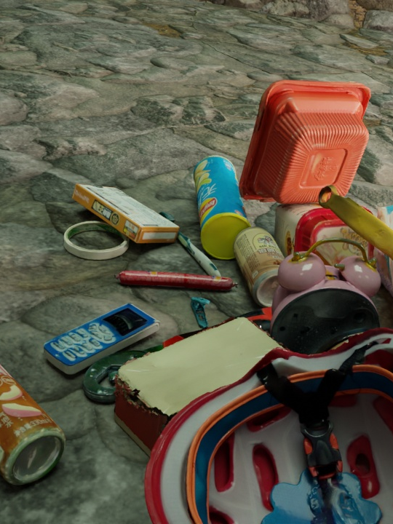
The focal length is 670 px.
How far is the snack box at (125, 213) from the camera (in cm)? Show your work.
Edge pixels: (75, 184), (172, 242)
Actual span across the line of sight: about 16.0 cm
Apparent span = sqrt((172 - 75)^2 + (242 - 184)^2) = 113 px
Depth = focal length * actual span / apparent span = 670 * 16.0 / 113 = 94.9 cm
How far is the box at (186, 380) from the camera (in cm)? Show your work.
Edge pixels: (122, 429), (268, 308)
Actual span across the line of sight: about 18.6 cm
Apparent span = sqrt((268 - 122)^2 + (429 - 308)^2) = 190 px
Depth = focal length * actual span / apparent span = 670 * 18.6 / 190 = 65.6 cm
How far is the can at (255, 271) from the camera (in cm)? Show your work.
Edge pixels: (239, 232), (271, 305)
Actual span across the line of sight: about 10.3 cm
Apparent span = sqrt((271 - 239)^2 + (305 - 232)^2) = 80 px
Depth = focal length * actual span / apparent span = 670 * 10.3 / 80 = 86.3 cm
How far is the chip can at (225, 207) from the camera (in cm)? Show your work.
Edge pixels: (216, 155), (228, 259)
Actual span across the line of sight: about 15.5 cm
Apparent span = sqrt((228 - 216)^2 + (259 - 155)^2) = 105 px
Depth = focal length * actual span / apparent span = 670 * 15.5 / 105 = 98.9 cm
